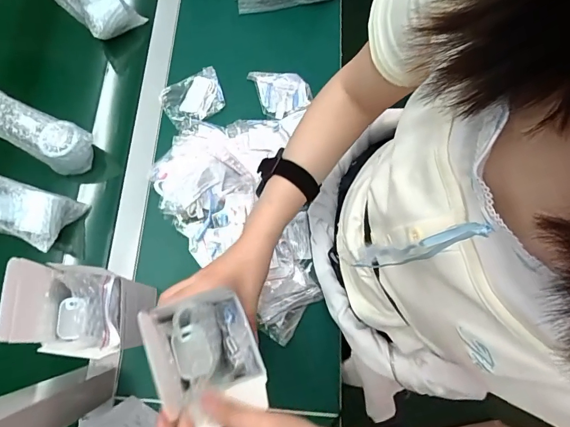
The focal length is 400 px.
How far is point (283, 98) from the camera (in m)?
0.67
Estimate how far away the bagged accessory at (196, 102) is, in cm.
66.6
